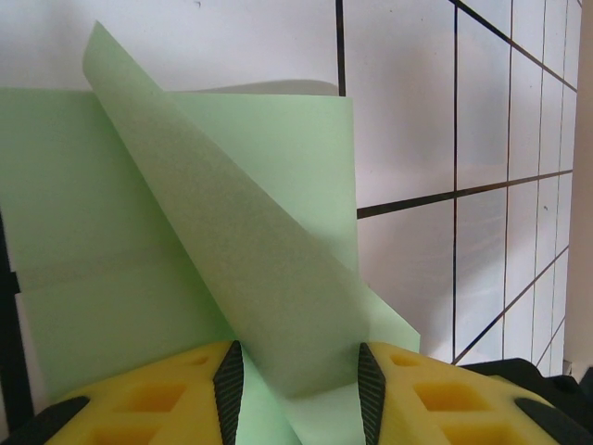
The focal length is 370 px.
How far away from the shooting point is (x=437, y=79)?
0.178 meters

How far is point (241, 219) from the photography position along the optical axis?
8.3 centimetres

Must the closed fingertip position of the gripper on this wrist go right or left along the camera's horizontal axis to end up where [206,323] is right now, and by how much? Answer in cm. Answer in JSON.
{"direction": "left", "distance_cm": 2.4}

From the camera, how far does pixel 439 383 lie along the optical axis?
6.9cm

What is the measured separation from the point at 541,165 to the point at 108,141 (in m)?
0.388

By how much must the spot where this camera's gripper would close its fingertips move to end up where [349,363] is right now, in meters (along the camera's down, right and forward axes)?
(0.003, 0.013, 0.004)

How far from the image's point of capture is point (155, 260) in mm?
83

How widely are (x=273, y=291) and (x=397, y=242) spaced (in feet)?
0.289

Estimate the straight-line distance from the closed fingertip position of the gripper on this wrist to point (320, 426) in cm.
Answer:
2.5

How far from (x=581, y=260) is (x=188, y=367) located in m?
0.644

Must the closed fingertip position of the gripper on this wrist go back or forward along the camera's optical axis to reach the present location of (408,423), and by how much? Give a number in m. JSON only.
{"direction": "back", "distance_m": 0.035}

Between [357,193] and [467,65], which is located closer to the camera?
[357,193]

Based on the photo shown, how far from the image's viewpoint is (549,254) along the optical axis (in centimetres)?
40.0

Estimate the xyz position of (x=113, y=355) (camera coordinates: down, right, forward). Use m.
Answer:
(0.028, -0.039, 0.077)

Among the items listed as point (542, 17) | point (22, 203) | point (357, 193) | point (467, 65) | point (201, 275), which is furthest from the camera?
point (542, 17)

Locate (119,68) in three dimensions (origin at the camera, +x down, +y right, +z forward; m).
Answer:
(-0.031, -0.035, 0.072)

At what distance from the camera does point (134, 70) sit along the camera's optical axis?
0.073 m

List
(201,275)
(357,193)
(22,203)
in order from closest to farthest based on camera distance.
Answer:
(22,203)
(201,275)
(357,193)

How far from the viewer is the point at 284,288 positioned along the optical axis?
0.289 feet

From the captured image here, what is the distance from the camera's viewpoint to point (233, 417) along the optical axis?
9.1cm

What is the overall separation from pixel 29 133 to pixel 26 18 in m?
0.020

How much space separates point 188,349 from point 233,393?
1.5 cm

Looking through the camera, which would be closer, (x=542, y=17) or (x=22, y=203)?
(x=22, y=203)

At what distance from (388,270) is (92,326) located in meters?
0.116

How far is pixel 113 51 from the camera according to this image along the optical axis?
0.235ft

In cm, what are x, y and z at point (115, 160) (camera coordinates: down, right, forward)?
(-1.3, -3.7, 7.5)

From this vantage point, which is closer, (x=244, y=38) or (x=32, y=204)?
(x=32, y=204)
